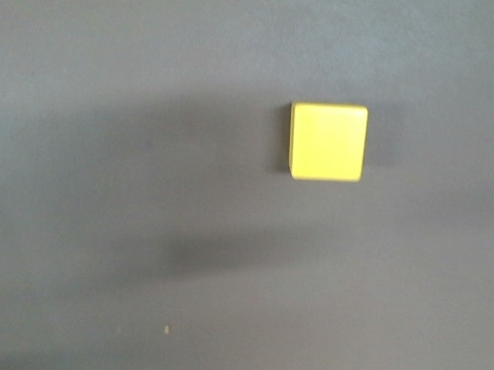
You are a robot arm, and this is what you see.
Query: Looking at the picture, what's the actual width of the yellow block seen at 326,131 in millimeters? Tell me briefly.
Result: It's about 50 mm across.
